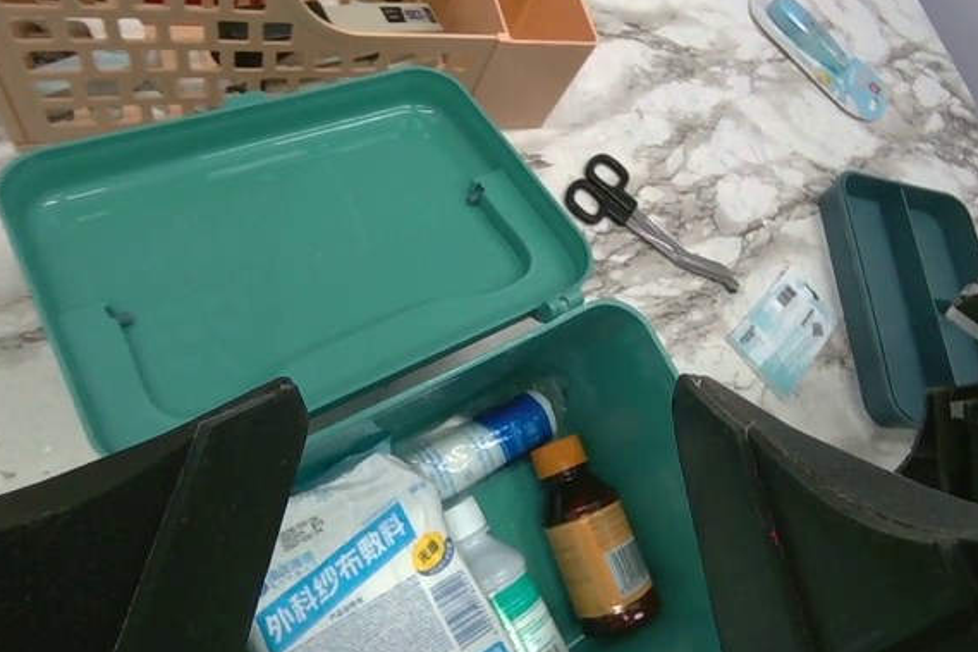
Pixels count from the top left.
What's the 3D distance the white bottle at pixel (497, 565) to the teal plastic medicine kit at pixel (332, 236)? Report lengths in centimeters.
It's about 17.3 cm.

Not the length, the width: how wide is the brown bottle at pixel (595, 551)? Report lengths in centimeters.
I'd estimate 4.0 cm.

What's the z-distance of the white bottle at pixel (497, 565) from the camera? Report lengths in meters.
It's roughly 0.319 m from the lens.

